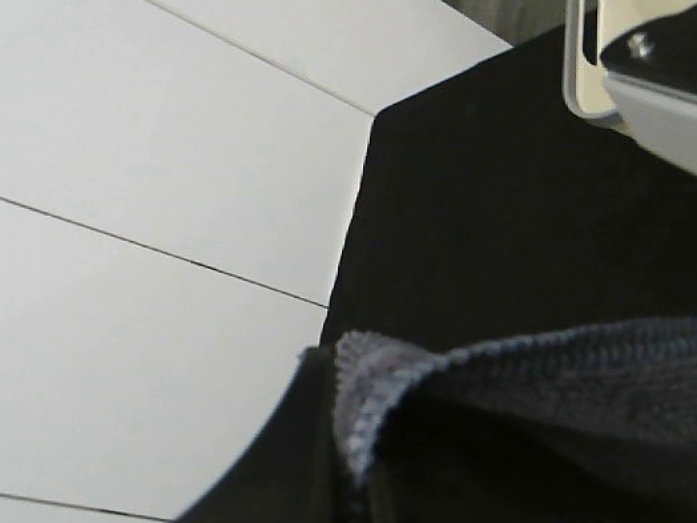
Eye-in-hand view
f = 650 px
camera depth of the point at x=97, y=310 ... 1.03 m
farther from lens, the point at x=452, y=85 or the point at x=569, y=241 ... the point at x=452, y=85
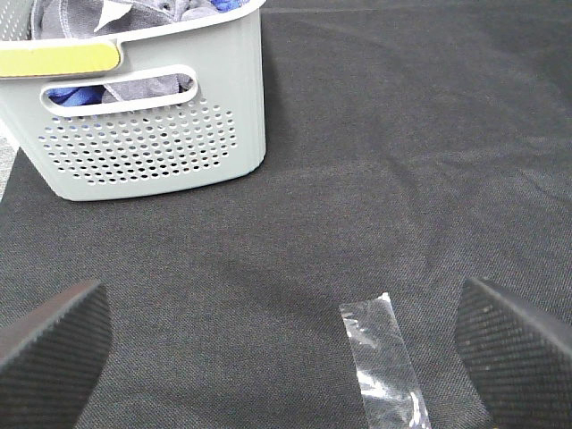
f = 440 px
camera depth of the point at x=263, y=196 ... 0.46 m
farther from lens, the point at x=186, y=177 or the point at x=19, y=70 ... the point at x=186, y=177
